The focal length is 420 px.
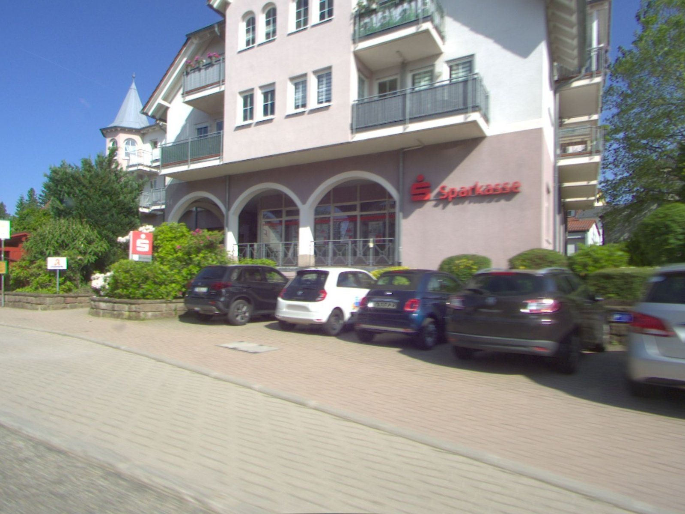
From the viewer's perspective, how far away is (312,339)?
8952 mm

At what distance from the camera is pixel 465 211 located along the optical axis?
13222mm

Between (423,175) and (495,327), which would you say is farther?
(423,175)

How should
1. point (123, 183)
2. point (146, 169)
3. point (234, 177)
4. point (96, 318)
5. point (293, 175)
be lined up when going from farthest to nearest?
point (146, 169)
point (123, 183)
point (234, 177)
point (293, 175)
point (96, 318)

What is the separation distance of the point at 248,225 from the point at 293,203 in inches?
281

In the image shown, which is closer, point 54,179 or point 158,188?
point 54,179

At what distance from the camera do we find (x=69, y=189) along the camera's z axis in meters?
18.1

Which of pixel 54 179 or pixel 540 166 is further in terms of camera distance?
pixel 54 179

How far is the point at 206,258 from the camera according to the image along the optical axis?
13399 mm

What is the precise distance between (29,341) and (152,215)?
23185 millimetres

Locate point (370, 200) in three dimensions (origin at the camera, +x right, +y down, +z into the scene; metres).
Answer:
(1.16, -2.23, 17.35)

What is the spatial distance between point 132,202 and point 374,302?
1541 centimetres

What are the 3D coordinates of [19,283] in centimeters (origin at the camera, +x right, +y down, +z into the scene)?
(-1290, 101, 1640)

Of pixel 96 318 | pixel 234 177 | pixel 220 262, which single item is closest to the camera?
pixel 96 318

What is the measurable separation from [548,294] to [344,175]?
10.6 meters

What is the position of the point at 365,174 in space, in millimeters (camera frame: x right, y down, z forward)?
(801, -2795, 15010)

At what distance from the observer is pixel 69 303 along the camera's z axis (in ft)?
49.6

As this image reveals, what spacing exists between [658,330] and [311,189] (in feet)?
42.2

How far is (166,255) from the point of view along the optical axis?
1385 cm

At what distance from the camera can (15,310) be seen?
13916 millimetres

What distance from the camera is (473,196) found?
42.9 ft

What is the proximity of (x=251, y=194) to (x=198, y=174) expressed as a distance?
8.42ft

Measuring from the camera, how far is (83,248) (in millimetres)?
16916
